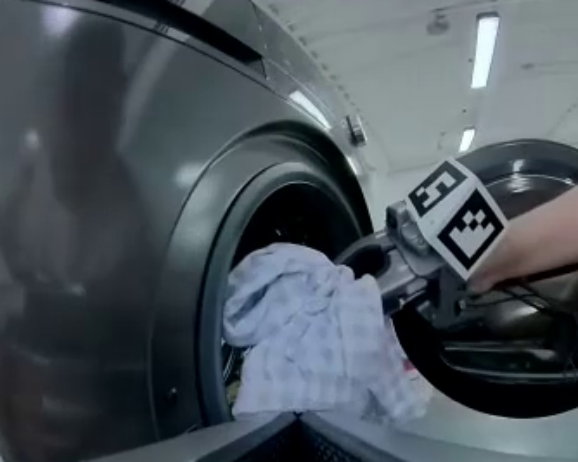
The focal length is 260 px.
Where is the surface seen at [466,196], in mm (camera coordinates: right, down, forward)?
(136, -32, 182)

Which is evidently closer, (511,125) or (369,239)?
(369,239)

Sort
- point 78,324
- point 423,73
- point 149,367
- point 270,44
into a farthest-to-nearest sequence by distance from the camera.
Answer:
point 423,73 → point 270,44 → point 149,367 → point 78,324

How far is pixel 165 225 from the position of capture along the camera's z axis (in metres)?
0.128

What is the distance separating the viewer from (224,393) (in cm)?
13.7

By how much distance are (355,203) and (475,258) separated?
24.9cm

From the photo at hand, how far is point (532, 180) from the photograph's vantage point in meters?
0.312

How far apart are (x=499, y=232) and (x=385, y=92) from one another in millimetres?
3734

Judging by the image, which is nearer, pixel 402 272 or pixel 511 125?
pixel 402 272

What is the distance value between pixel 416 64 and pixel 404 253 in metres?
3.392

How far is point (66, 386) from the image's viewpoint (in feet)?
0.243

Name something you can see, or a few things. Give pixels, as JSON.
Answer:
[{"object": "washing machine", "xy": [49, 224]}]

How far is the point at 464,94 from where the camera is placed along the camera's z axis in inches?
124.54

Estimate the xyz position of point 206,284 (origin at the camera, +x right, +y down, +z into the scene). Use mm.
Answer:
(-49, 30, 148)

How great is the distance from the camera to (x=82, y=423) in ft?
0.239

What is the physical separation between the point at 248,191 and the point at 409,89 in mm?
3854

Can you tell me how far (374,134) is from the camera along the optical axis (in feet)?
14.824

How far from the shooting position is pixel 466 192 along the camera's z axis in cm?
18.1
